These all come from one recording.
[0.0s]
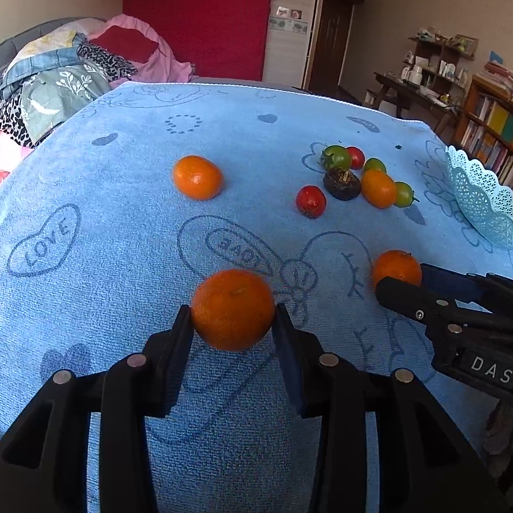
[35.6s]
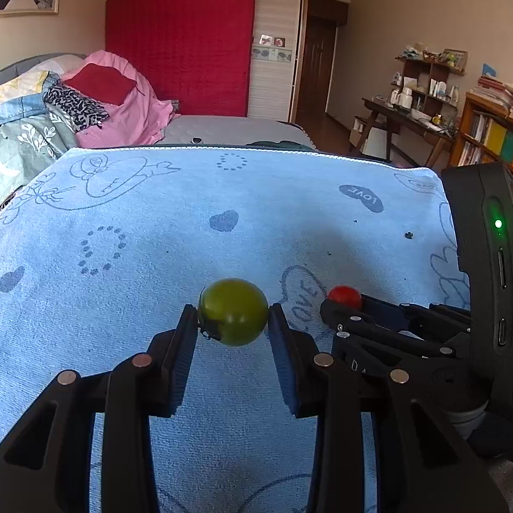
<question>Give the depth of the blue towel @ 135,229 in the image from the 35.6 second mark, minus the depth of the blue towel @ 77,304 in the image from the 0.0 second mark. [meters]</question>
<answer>0.114 m</answer>
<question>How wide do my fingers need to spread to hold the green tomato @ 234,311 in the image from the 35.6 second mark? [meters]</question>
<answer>0.033 m</answer>
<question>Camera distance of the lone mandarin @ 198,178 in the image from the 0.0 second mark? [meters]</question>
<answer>0.193 m</answer>
